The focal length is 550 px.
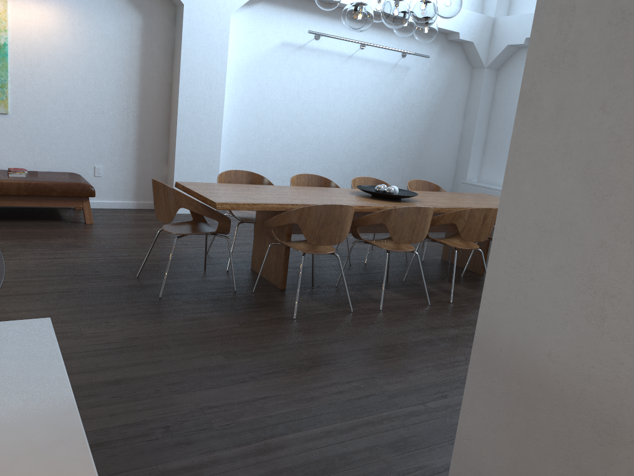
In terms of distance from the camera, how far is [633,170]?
140 centimetres

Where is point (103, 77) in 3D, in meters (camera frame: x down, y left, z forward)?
(-1.91, 2.56, 6.57)

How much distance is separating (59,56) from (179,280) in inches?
139

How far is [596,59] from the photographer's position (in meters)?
1.48

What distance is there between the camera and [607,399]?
1.47m

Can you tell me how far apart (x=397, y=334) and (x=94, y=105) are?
481cm

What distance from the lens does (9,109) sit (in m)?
6.15

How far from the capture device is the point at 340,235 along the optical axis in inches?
159

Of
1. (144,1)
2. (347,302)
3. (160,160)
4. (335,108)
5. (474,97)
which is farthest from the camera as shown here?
(474,97)

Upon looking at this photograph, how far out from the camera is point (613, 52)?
1.44 meters

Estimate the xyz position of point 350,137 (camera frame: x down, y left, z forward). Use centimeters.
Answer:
(-156, -52, 857)

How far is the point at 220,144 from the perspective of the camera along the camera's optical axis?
7201 millimetres

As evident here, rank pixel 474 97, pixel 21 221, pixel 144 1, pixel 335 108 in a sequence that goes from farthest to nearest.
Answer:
1. pixel 474 97
2. pixel 335 108
3. pixel 144 1
4. pixel 21 221

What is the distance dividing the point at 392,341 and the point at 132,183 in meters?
4.61

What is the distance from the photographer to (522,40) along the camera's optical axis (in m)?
8.63

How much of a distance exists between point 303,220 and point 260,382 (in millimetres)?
1303

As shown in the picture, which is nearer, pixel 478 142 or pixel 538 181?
pixel 538 181

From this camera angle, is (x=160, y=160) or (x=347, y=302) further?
(x=160, y=160)

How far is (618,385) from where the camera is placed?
144cm

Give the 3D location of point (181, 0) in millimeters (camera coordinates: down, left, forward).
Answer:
(-2814, 1608, 6524)

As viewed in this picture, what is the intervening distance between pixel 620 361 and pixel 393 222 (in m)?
2.87

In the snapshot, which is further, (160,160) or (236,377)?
(160,160)

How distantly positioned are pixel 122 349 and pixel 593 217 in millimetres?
2580
